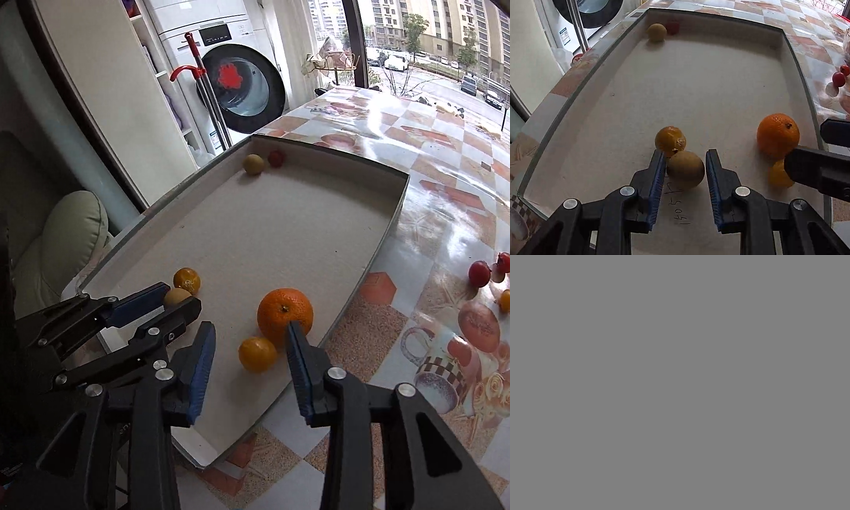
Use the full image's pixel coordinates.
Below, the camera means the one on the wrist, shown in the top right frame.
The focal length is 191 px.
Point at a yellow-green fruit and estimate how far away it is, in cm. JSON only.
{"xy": [657, 32], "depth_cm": 24.3}
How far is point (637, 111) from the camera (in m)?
0.174
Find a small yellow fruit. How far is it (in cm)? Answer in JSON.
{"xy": [778, 174], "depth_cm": 12.4}
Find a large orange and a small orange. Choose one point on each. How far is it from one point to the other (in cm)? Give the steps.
Large orange: pixel (778, 136), depth ≈ 12.8 cm
Small orange: pixel (670, 139), depth ≈ 12.9 cm
Offset across the image ≈ 7.9 cm
Depth offset = 12.9 − 12.8 = 0.1 cm
Straight-line distance = √(offset across the image² + depth offset²) = √(7.9² + 0.1²) = 7.9 cm
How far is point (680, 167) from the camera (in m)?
0.112
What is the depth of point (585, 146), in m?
0.148
